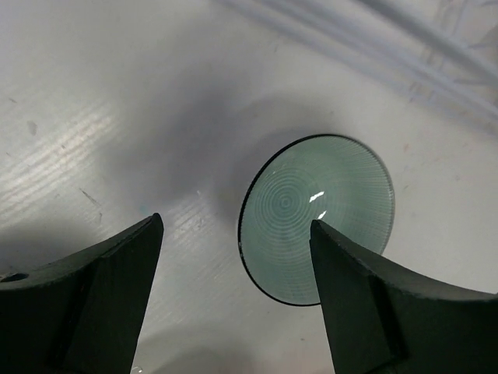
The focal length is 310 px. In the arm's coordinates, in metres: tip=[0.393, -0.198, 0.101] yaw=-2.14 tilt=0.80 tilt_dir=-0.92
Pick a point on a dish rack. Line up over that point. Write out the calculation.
Dish rack: pixel (431, 50)
Spot straight below the gripper: (203, 197)
Offset right in the picture ~ 0.204 m
Offset up in the picture ~ 0.125 m
Picture right, in the arm's axes = (cos(yaw), sin(yaw)) = (cos(-2.14), sin(-2.14)) = (-0.539, -0.842)
Picture up, in the arm's axes = (-sin(yaw), cos(yaw)) = (0.842, -0.539)
Move = offset right * picture right + offset up * picture up = 0.204 * (-0.539, -0.842) + 0.125 * (0.842, -0.539) = (-0.005, -0.239) m
New position = tip + move = (0.393, -0.198) + (-0.005, -0.239) = (0.388, -0.437) m
Distance to move = sqrt((-0.005)**2 + (-0.239)**2) = 0.239 m
Lined up already (within 0.02 m)? 0.239 >= 0.02, so no
